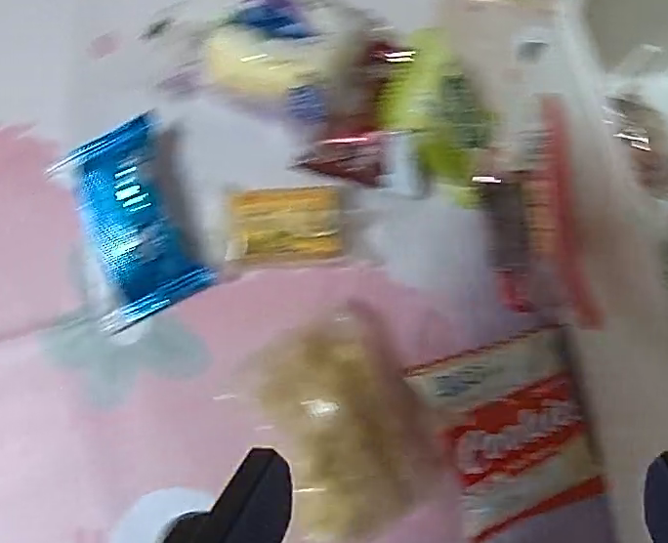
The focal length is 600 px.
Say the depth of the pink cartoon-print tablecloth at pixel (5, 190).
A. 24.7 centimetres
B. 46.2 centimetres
A. 24.7 centimetres
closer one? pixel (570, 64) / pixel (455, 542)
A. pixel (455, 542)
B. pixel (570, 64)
B. pixel (570, 64)
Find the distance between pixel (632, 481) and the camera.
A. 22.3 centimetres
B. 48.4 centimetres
A. 22.3 centimetres
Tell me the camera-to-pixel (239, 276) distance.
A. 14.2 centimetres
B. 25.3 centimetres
B. 25.3 centimetres
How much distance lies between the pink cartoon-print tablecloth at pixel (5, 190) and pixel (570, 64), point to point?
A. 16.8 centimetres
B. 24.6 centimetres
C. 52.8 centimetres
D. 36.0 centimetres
B. 24.6 centimetres
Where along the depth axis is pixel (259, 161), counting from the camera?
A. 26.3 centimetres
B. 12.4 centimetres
A. 26.3 centimetres
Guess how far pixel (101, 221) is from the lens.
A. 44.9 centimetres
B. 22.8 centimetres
B. 22.8 centimetres
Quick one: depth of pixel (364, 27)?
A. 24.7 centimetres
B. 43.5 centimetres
A. 24.7 centimetres
